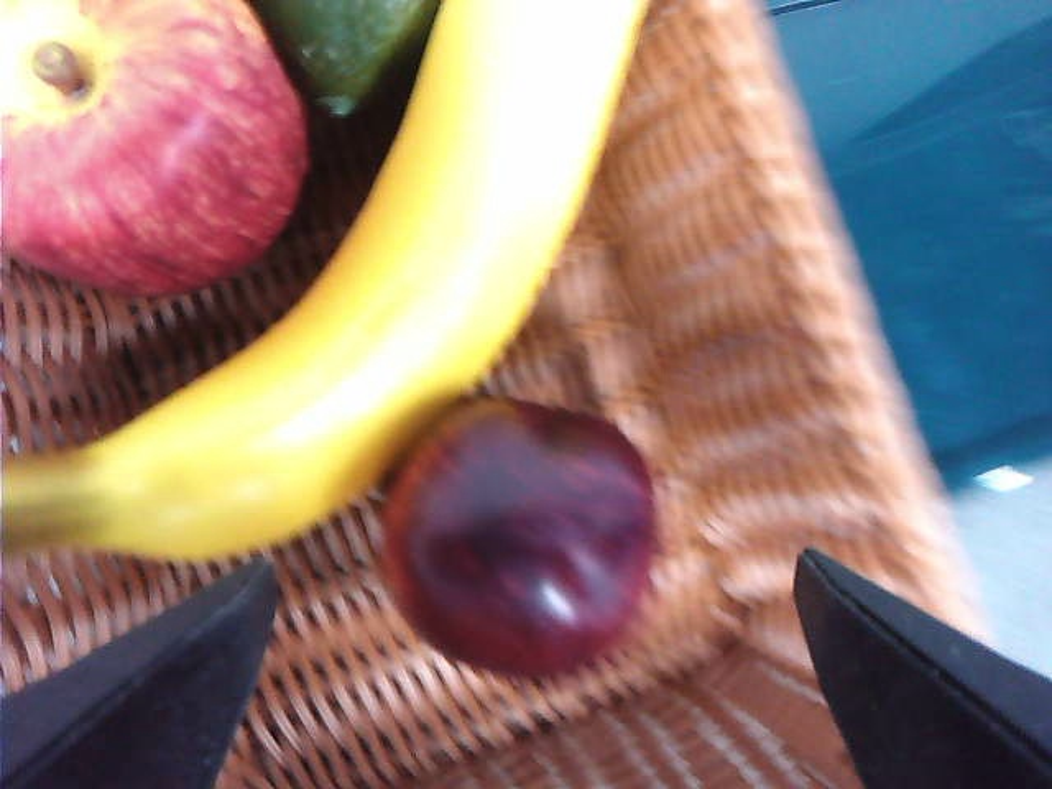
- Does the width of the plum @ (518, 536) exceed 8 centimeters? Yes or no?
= no
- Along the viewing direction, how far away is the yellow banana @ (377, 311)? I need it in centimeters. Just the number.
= 16
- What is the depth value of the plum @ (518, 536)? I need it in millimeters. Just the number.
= 137
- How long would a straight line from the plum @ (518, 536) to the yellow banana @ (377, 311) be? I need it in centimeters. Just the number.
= 6
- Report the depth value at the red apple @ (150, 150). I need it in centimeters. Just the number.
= 13
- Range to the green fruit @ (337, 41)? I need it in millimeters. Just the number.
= 161
